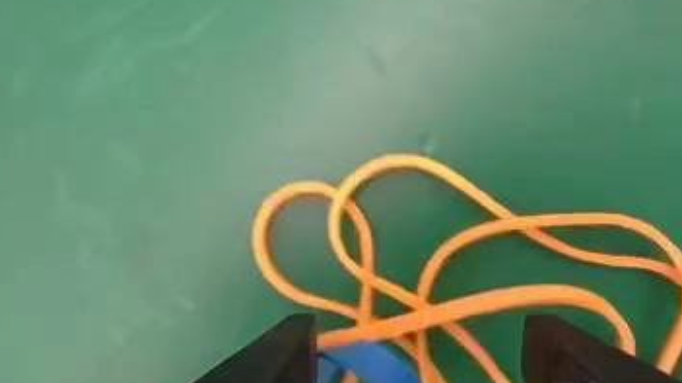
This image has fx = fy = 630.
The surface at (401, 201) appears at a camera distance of 12.0 cm.
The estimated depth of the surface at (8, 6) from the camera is 13.1 cm.
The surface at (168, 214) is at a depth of 12.7 cm.
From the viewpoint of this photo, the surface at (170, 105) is 12.6 cm away.
